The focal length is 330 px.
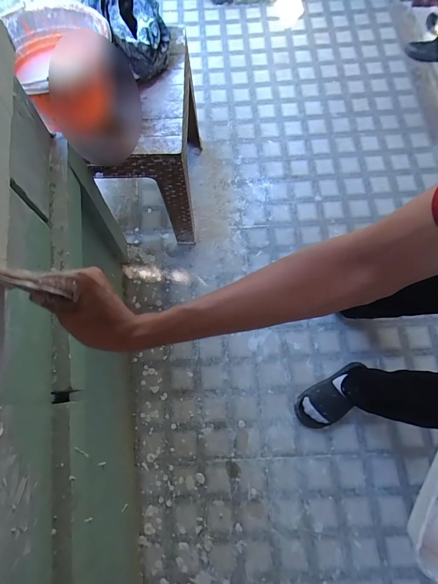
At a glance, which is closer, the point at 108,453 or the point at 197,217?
the point at 108,453

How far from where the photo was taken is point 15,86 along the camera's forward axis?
525mm

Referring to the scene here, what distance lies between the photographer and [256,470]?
3.310ft

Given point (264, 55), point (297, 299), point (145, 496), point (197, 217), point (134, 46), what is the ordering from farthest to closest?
1. point (264, 55)
2. point (197, 217)
3. point (145, 496)
4. point (134, 46)
5. point (297, 299)

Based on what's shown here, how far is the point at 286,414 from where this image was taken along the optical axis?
107.3 centimetres

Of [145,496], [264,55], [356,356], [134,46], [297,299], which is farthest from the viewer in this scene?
[264,55]

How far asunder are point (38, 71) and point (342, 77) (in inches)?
51.65

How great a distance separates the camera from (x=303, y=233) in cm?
128.7

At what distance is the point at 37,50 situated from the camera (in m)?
0.727

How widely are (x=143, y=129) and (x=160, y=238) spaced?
1.488ft

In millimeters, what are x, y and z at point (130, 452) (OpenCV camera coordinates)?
(-282, 502, 991)

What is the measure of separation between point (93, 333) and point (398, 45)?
1921 millimetres

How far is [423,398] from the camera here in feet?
2.416

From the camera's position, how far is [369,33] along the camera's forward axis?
5.111 ft

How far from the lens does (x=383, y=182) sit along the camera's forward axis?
53.07 inches

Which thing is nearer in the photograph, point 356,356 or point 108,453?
point 108,453

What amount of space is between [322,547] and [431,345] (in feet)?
2.355

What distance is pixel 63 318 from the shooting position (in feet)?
1.076

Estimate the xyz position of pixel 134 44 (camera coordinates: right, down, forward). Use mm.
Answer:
(-203, -580, 759)

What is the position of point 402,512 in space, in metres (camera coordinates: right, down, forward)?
(0.528, 0.644, 0.992)

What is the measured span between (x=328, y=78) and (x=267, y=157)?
1.688ft

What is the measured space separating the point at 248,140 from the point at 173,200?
616 mm

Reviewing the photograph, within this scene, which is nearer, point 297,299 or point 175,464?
point 297,299
